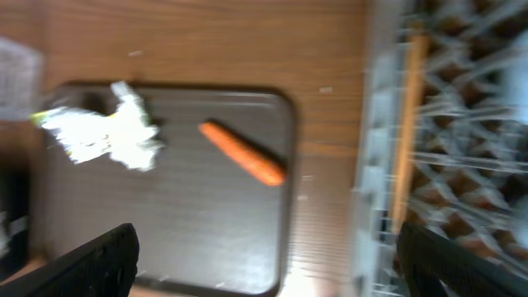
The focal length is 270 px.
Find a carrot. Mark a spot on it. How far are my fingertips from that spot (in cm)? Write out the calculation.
Where the fingertips would meet: pixel (261, 245), depth ≈ 9.5 cm
Carrot: pixel (253, 161), depth ≈ 35.7 cm
Forward = object depth − fingertip depth = 35.7 − 9.5 = 26.2 cm
Right of the fingertips ≈ -1.0 cm
Down from the fingertips ≈ -1.6 cm
Total distance = √(forward² + right² + down²) = √(26.2² + (-1.0)² + (-1.6)²) = 26.3 cm
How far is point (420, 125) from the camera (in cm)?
32.2
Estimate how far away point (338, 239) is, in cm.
36.1
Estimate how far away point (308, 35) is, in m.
0.360
